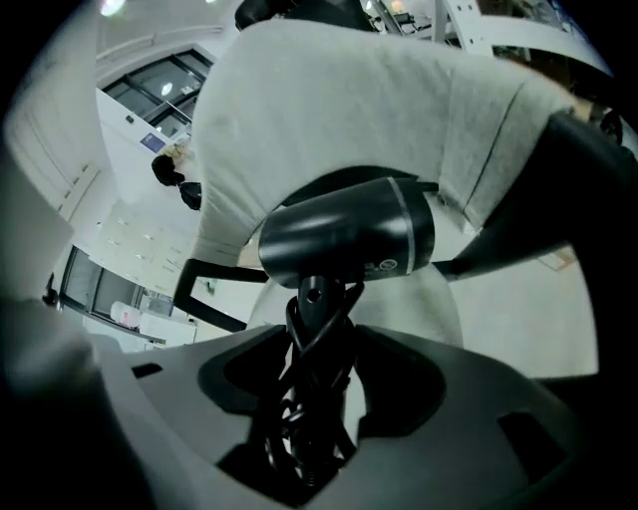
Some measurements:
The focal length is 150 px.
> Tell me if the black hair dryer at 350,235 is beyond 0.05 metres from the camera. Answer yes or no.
yes
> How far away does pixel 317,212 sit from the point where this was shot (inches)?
3.7 inches
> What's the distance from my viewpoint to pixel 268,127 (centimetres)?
18.2 centimetres
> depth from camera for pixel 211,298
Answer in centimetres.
174.7 centimetres
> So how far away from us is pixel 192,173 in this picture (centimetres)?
201.7 centimetres
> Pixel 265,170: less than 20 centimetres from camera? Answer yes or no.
no
